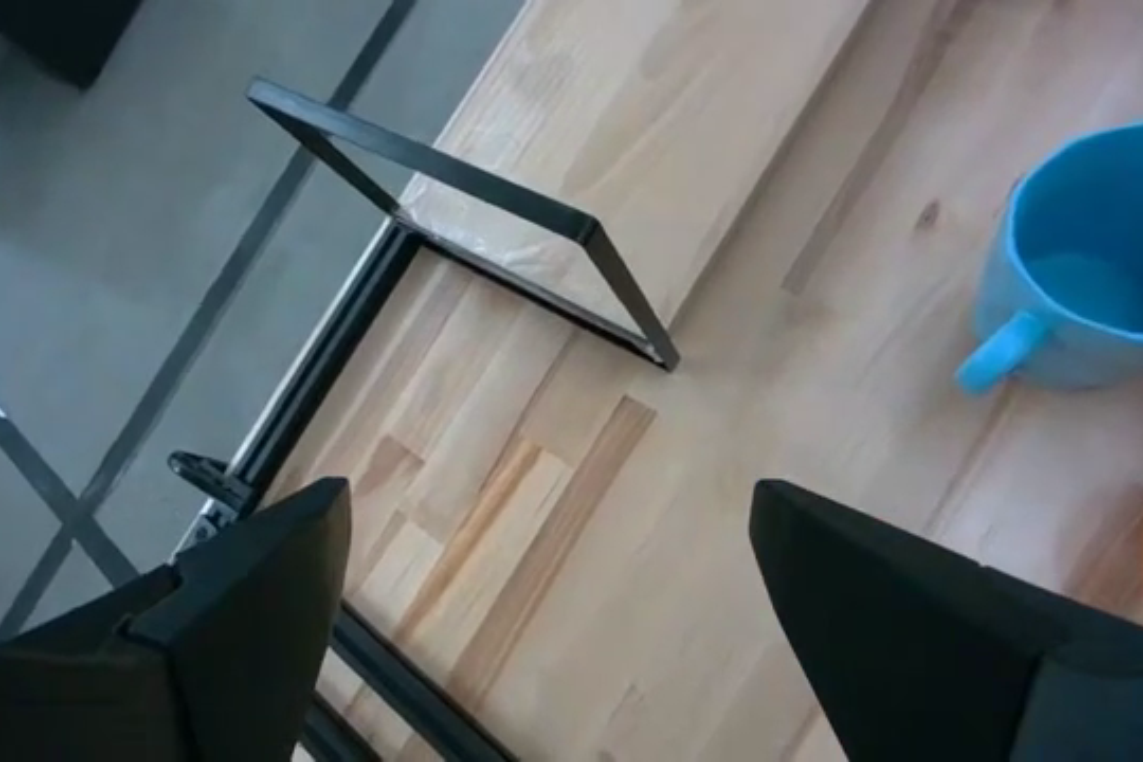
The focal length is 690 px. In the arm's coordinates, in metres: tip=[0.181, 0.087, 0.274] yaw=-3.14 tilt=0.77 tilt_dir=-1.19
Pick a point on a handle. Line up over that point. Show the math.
Handle: at (1023, 335)
Where the gripper would land: (694, 597)
Gap right in the image ≈ 0.139 m
Gap up in the image ≈ 0.089 m
Image right, in the arm's axes = (cos(yaw), sin(yaw)) = (cos(-3.14), sin(-3.14)) = (-1.000, -0.002)
Image up, in the arm's axes = (-sin(yaw), cos(yaw)) = (0.002, -1.000)
Move = gap right × image right + gap up × image up = 0.139 × (-1.000, -0.002) + 0.089 × (0.002, -1.000) = (-0.139, -0.089) m
Goal = tip + move = (0.181, 0.087) + (-0.139, -0.089) = (0.042, -0.002) m
Length of the move = √((-0.139)² + (-0.089)²) = 0.165 m
Already lined up (within 0.02 m)? 0.165 ≥ 0.02, so no
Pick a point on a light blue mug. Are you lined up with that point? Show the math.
Light blue mug: at (1099, 297)
Where the gripper would land: (694, 597)
Gap right in the image ≈ 0.199 m
Gap up in the image ≈ 0.130 m
Image right, in the arm's axes = (cos(yaw), sin(yaw)) = (cos(-3.14), sin(-3.14)) = (-1.000, -0.002)
Image up, in the arm's axes = (-sin(yaw), cos(yaw)) = (0.002, -1.000)
Move = gap right × image right + gap up × image up = 0.199 × (-1.000, -0.002) + 0.130 × (0.002, -1.000) = (-0.199, -0.130) m
Goal = tip + move = (0.181, 0.087) + (-0.199, -0.130) = (-0.018, -0.043) m
Length of the move = √((-0.199)² + (-0.130)²) = 0.238 m
Lined up (within 0.02 m)? 0.238 ≥ 0.02, so no
